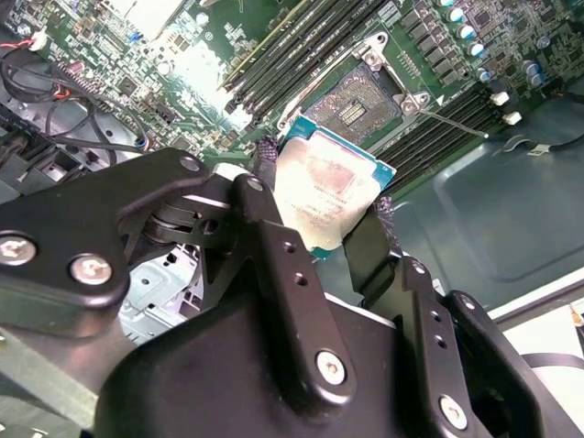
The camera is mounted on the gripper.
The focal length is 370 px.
Question: What's the range from the camera to the point at x=515, y=119?
Answer: 263mm

Question: distance camera the point at x=171, y=290
Answer: 285mm

Question: Find the depth of the point at x=69, y=246.
Answer: 64mm

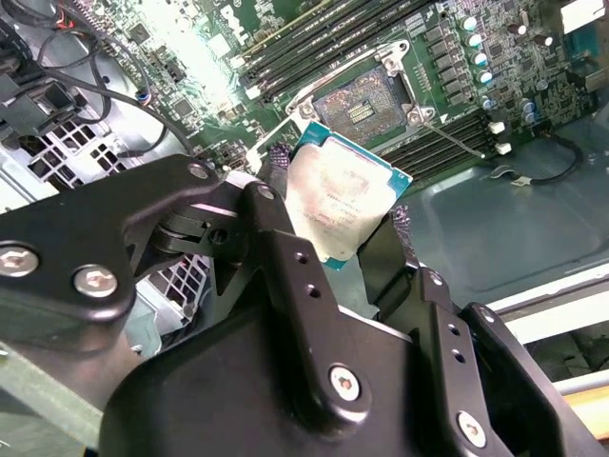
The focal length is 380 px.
Question: What's the range from the camera to the point at x=532, y=259?
Answer: 228mm

Question: distance camera the point at x=112, y=79
Answer: 302mm

Question: Find the depth of the point at x=56, y=82.
Answer: 248mm

